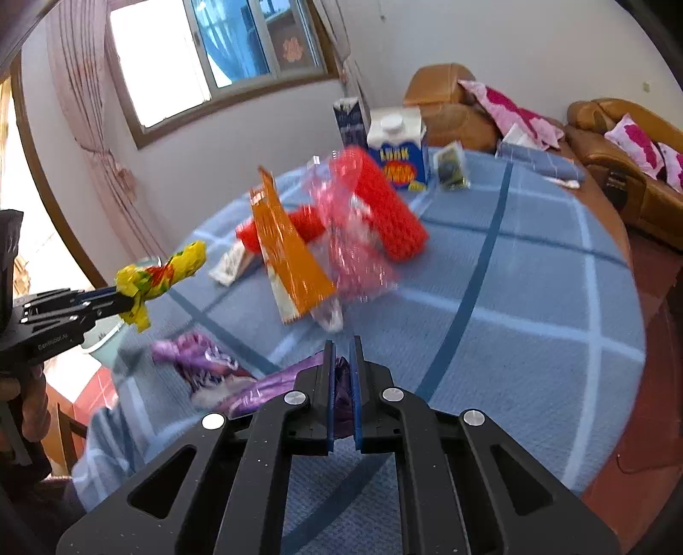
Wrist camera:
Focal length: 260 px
Question: Which is further into the scene, the spot at pixel (329, 109) or the spot at pixel (324, 402)?
Answer: spot at pixel (329, 109)

Question: Which is further into the scene, the spot at pixel (285, 422) or the spot at pixel (310, 384)?
Answer: spot at pixel (310, 384)

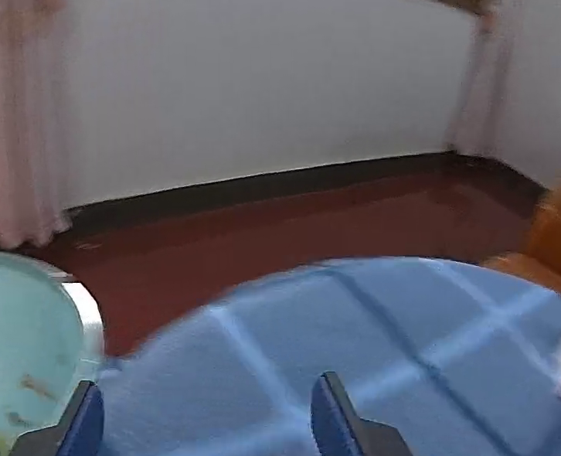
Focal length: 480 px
Question: Which is further into the scene, the spot at pixel (491, 389) or the spot at pixel (198, 219)?
Answer: spot at pixel (198, 219)

Question: Which is further into the scene, the spot at pixel (447, 151) or the spot at pixel (52, 338)?
Answer: spot at pixel (447, 151)

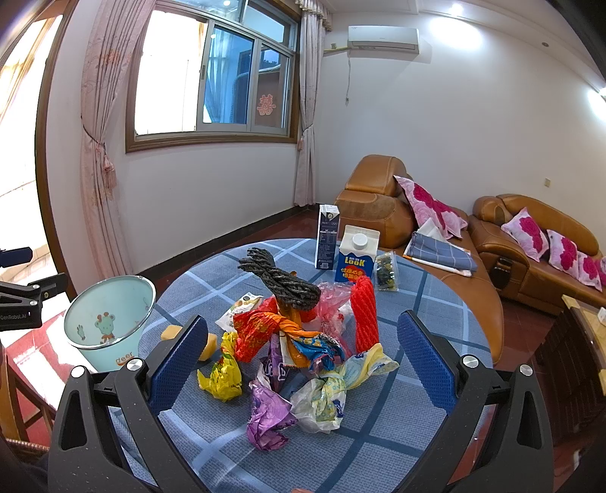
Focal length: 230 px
Question: Which is further into the scene, the spot at pixel (288, 413) or the spot at pixel (281, 110)?
Answer: spot at pixel (281, 110)

Question: Which is further into the scene, the spot at pixel (482, 190) or the spot at pixel (345, 143)?
Answer: spot at pixel (345, 143)

